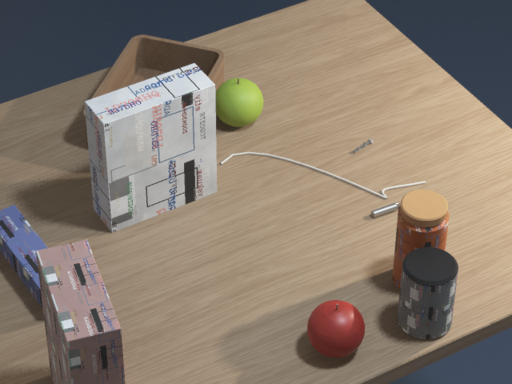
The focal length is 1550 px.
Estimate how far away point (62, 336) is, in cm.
181.6
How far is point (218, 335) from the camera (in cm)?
210.6
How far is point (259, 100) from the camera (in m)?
2.416
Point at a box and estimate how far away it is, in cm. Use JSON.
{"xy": [78, 318], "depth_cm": 181.6}
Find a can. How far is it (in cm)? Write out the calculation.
Position in the image: (427, 293)
Endpoints: (421, 338), (432, 247)
Size in pixels = √((432 − 421)² + (338 − 247)²) = 92 px
Physical size ≈ 12.5 cm
Distance = focal length × physical size / size in pixels = 1550 × 12.5 / 92 = 210.6 cm
